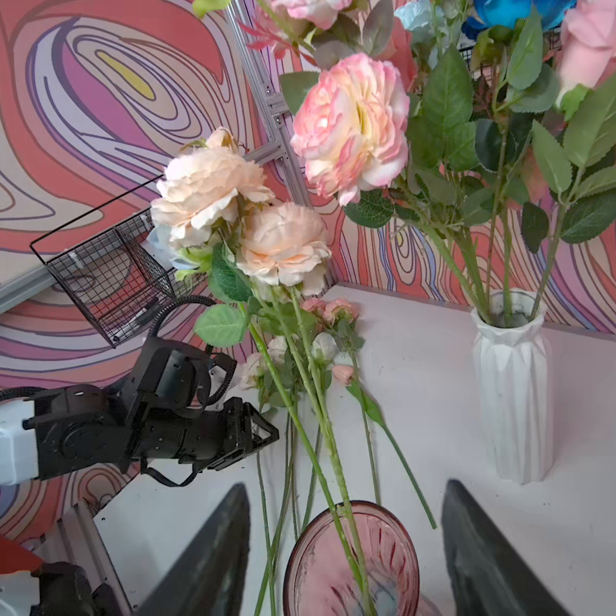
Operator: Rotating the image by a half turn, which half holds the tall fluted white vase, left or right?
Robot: left
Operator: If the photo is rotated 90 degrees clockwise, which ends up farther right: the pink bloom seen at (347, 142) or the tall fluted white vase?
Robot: the pink bloom
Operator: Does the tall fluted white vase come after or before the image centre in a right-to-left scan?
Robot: before
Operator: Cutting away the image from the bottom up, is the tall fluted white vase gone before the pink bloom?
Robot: yes
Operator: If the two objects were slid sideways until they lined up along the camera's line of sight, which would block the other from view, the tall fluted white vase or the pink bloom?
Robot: the pink bloom
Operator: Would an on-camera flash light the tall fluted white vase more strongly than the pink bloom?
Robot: no
